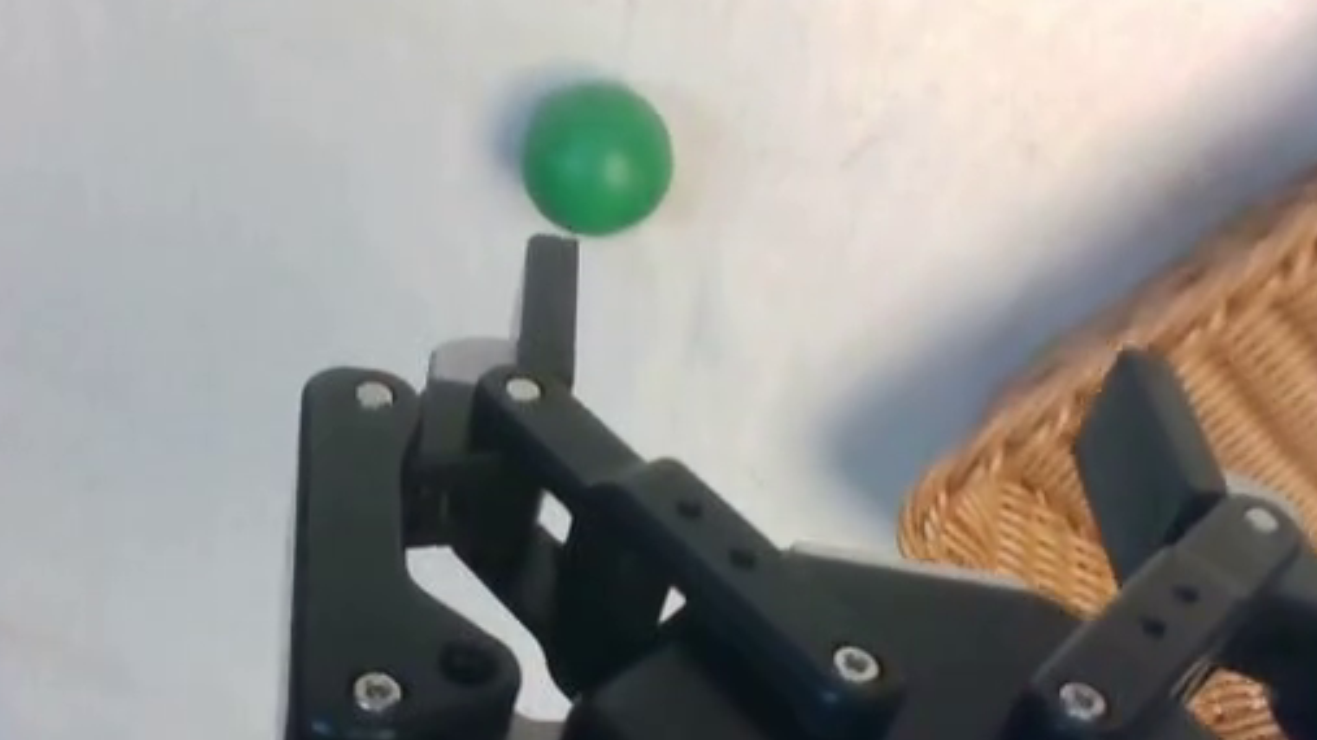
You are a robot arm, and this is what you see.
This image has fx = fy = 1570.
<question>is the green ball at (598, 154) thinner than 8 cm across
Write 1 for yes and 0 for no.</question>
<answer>1</answer>
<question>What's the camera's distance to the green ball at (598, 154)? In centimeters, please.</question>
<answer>44.6</answer>
